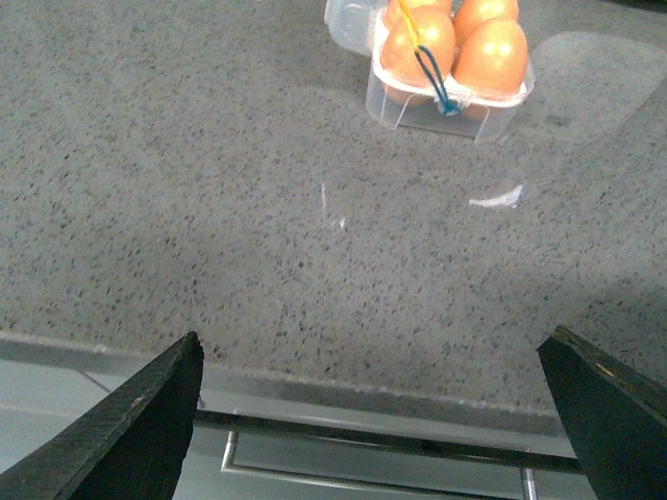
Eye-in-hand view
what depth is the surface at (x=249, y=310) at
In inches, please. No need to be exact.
8 in.
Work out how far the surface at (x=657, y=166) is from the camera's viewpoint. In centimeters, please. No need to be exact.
That's 28 cm.
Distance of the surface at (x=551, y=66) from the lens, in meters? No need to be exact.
It's roughly 0.33 m from the lens.
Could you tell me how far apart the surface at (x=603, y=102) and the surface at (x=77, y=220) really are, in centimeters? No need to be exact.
Somewhere around 36 cm.
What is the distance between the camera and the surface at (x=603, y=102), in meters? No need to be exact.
About 0.31 m from the camera.
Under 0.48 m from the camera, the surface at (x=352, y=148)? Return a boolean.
True
